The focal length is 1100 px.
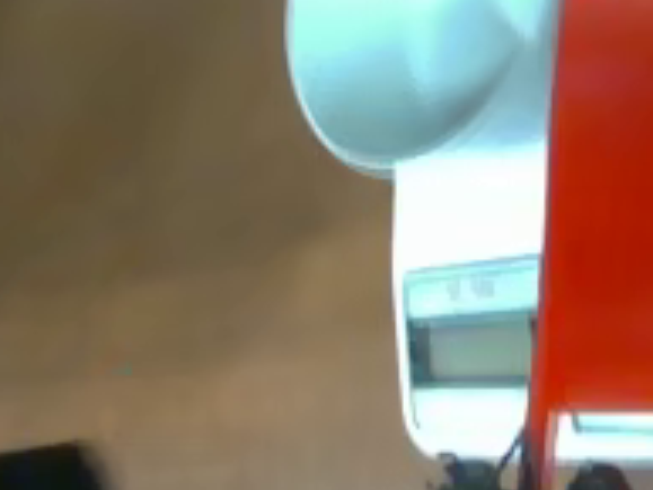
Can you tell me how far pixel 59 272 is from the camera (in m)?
0.673

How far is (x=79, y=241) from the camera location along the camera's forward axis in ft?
2.164

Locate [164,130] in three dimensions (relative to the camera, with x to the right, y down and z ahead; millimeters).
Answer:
(-81, -61, 599)

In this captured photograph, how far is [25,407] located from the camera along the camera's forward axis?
26.87 inches

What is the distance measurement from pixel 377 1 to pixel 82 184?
33.8 centimetres

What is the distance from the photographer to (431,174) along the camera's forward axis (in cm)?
38.9

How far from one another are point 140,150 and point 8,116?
187 millimetres

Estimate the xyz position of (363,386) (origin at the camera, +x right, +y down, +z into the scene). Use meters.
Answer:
(0.017, 0.055, 0.444)

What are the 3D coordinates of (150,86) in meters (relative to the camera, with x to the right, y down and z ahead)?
(-0.092, -0.087, 0.620)

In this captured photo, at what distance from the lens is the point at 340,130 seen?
1.110 feet

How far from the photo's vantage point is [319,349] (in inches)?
18.54

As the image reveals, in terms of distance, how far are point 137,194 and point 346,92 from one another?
280 mm

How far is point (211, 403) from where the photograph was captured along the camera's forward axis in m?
0.529

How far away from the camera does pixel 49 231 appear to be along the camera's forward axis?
2.274ft

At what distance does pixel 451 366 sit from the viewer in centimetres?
38.0

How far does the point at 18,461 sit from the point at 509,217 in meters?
0.164

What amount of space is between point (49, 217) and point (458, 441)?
1.270 ft

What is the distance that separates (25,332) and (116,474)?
0.469 ft
